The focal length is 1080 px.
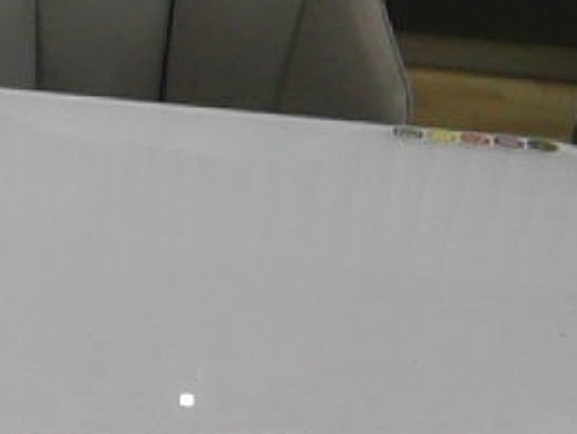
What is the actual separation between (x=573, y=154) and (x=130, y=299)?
45.8 centimetres

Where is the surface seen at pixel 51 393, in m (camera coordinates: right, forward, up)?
(-0.119, 0.534, -0.089)

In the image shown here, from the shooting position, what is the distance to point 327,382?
58.2cm

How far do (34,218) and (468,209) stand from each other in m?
0.315

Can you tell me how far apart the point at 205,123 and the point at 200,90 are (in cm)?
17.4

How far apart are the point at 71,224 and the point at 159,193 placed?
0.272 ft

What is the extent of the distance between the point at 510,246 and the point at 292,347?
222 millimetres

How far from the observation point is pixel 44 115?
85.0cm

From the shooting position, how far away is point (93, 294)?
624 mm

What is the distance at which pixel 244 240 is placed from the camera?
71.4 cm

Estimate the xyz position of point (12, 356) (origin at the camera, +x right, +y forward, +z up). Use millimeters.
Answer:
(-145, 557, -74)

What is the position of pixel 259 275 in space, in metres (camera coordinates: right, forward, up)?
(-0.018, 0.675, -0.036)

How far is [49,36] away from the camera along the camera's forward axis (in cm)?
102.6

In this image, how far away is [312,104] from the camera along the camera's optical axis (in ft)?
3.267

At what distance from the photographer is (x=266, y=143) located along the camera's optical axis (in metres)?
0.865

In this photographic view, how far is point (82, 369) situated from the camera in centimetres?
55.6

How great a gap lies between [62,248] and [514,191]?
360 mm

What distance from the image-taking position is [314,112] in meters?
0.994
